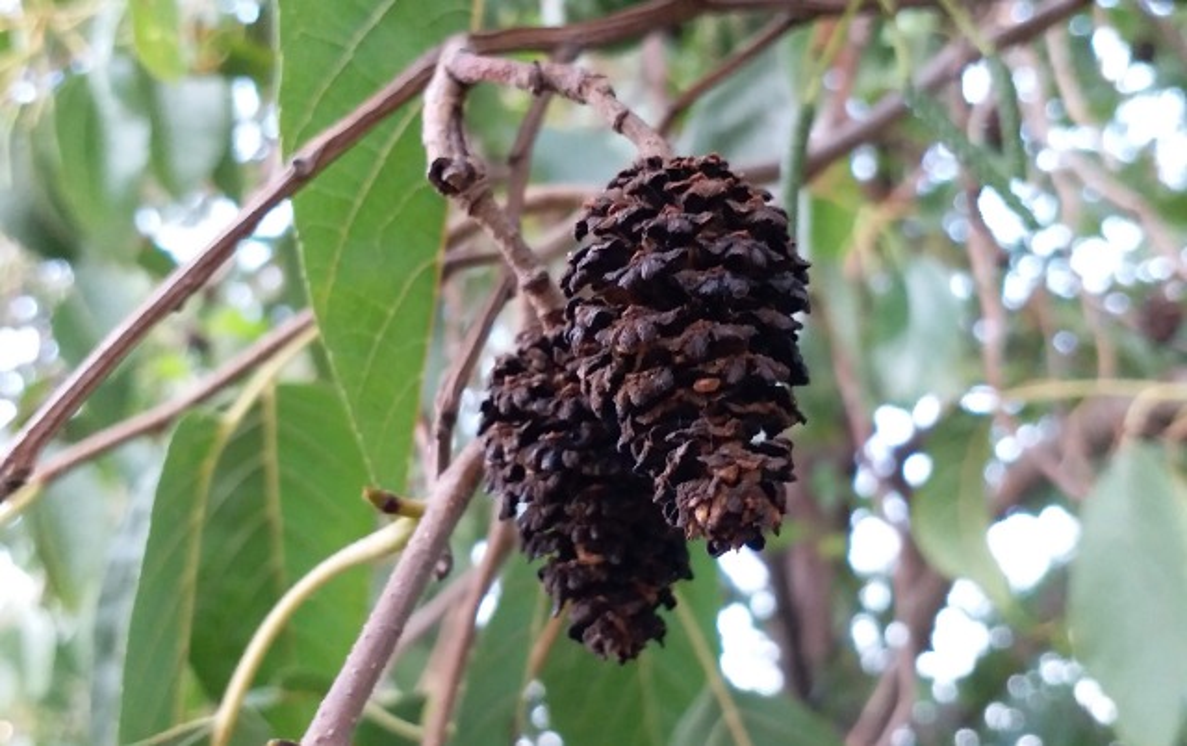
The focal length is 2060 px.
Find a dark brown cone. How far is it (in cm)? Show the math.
Location: (692, 338)
Endpoints: (659, 160), (733, 546)
Span in the image = √((733 − 659)² + (546 − 160)²) = 393 px
Physical span ≈ 2.0 cm
Distance = focal length × physical span ÷ span in the image = 2060 × 2.0 ÷ 393 = 10.5 cm
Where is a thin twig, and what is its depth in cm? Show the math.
Location: (475, 188)
Endpoints: (431, 84), (549, 325)
Span in the image = √((549 − 431)² + (325 − 84)²) = 268 px
Physical span ≈ 1.5 cm
Distance = focal length × physical span ÷ span in the image = 2060 × 1.5 ÷ 268 = 11.5 cm
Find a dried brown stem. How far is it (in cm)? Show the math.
Location: (171, 407)
Endpoints: (30, 481), (312, 321)
Span in the image = √((312 − 30)² + (481 − 321)²) = 324 px
Physical span ≈ 2.5 cm
Distance = focal length × physical span ÷ span in the image = 2060 × 2.5 ÷ 324 = 15.9 cm
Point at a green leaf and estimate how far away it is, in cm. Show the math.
Location: (247, 557)
Endpoints: (158, 732), (314, 386)
Span in the image = √((314 − 158)² + (732 − 386)²) = 380 px
Physical span ≈ 2.9 cm
Distance = focal length × physical span ÷ span in the image = 2060 × 2.9 ÷ 380 = 15.7 cm
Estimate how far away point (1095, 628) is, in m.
0.16
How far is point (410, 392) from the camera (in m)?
0.14
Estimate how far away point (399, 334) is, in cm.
13.6
